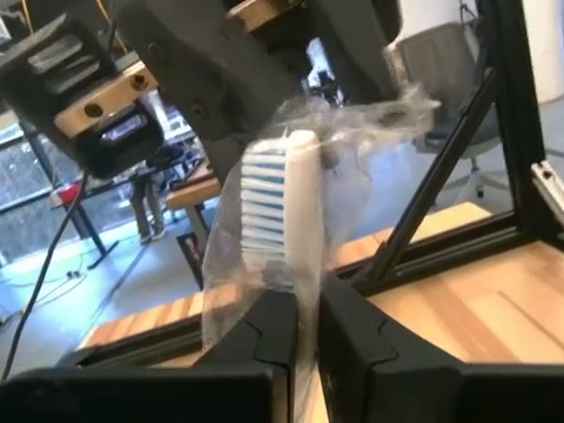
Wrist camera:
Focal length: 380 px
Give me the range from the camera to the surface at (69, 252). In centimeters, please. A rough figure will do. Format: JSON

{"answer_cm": 454}

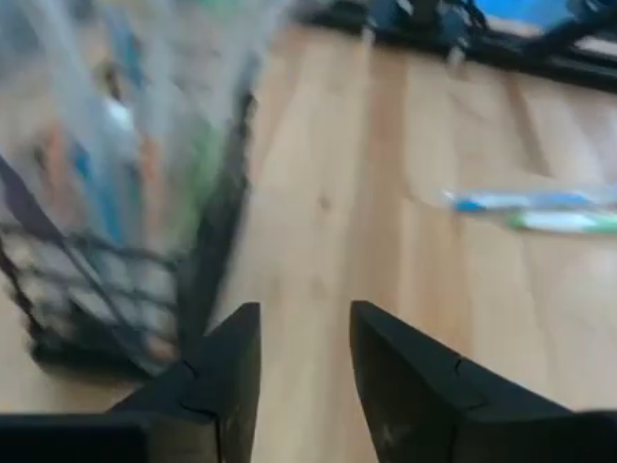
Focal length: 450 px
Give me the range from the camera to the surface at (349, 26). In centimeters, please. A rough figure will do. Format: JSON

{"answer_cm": 55}

